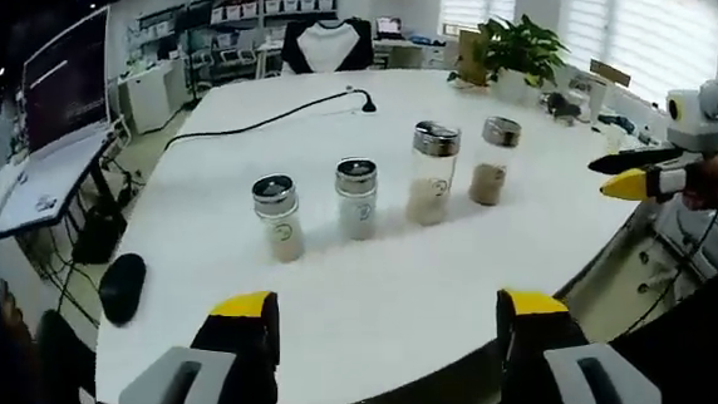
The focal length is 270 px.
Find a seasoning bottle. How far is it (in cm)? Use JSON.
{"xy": [436, 143], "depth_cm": 28.1}
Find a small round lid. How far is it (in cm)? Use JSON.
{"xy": [500, 131], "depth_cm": 32.7}
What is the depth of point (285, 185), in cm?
24.4
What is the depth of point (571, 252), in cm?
30.2
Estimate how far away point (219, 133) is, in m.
0.53
